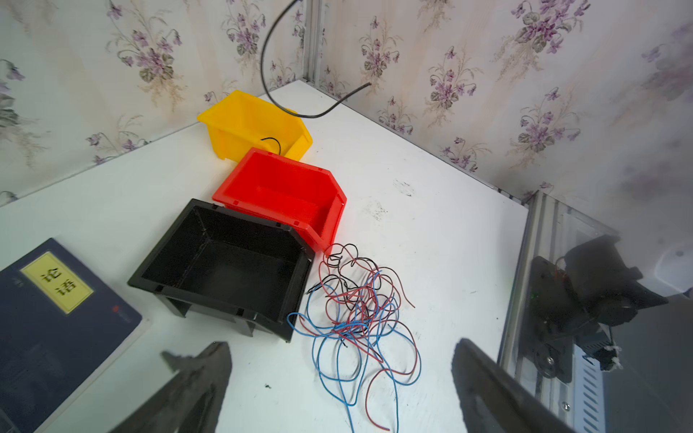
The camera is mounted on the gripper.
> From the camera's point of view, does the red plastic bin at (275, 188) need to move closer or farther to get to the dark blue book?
closer
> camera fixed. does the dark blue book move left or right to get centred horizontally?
right
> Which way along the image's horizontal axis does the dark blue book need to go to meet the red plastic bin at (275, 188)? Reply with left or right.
right
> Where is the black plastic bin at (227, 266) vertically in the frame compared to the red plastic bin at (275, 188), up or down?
down
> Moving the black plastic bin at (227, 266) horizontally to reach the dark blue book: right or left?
left
